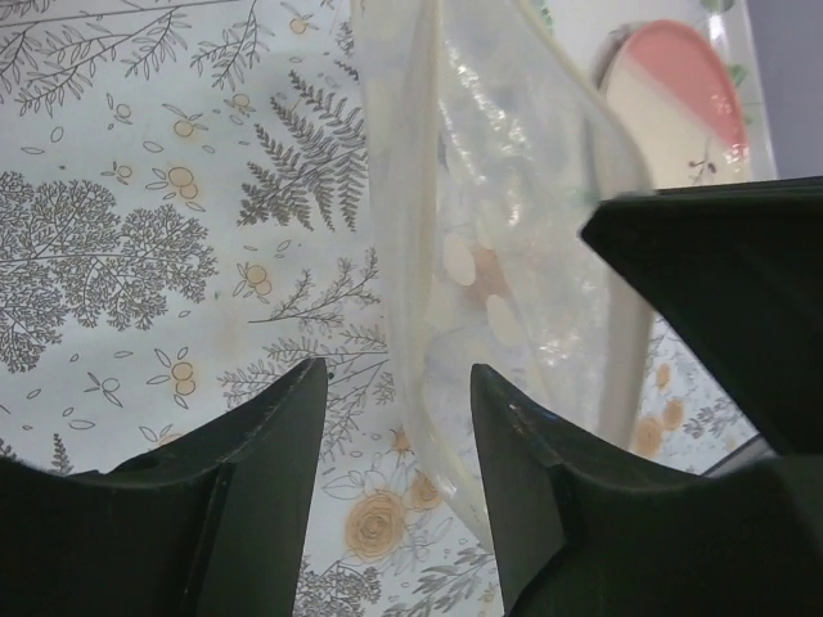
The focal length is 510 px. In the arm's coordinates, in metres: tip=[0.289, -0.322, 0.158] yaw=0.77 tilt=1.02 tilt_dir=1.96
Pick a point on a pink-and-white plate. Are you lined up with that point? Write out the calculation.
Pink-and-white plate: at (682, 90)
Spot straight below the gripper: (262, 354)
Error right in the image: about 0.338 m
Error up in the image: about 0.217 m
Image right, in the arm's axes = (cos(yaw), sin(yaw)) = (cos(0.77), sin(0.77)) = (0.718, 0.696)
Image up, in the arm's axes = (-sin(yaw), cos(yaw)) = (-0.696, 0.718)
Move = error right * image right + error up * image up = 0.338 * (0.718, 0.696) + 0.217 * (-0.696, 0.718) = (0.092, 0.391) m
Goal = tip + move = (0.289, -0.322) + (0.092, 0.391) = (0.381, 0.069) m
Length of the move = sqrt(0.092^2 + 0.391^2) = 0.402 m
Lined up (within 0.02 m)? 0.402 >= 0.02, so no
